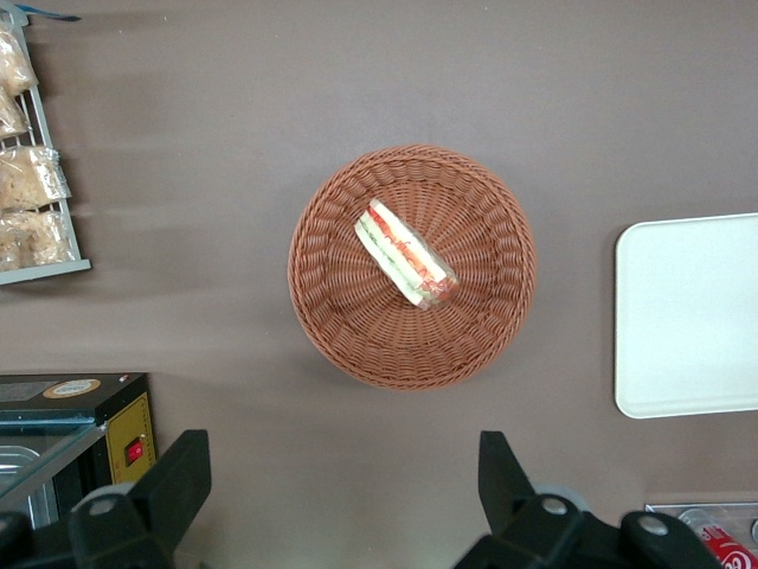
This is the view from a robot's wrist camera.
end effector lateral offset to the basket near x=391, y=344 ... Right by 3 cm
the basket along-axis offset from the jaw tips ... 43 cm
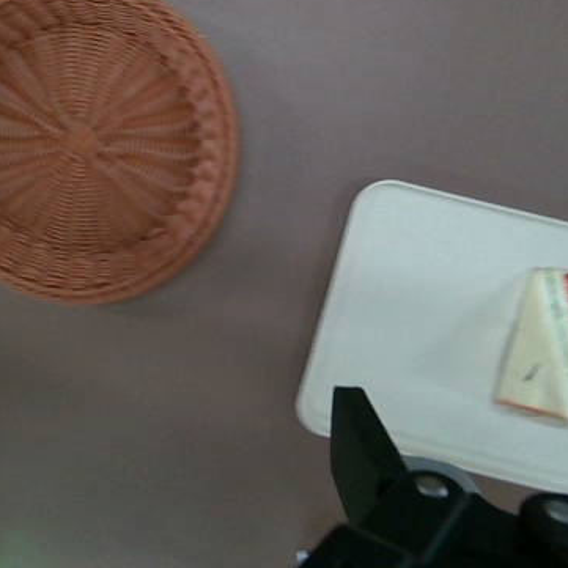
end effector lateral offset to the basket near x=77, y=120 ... Left by 10 cm
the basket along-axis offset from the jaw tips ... 43 cm
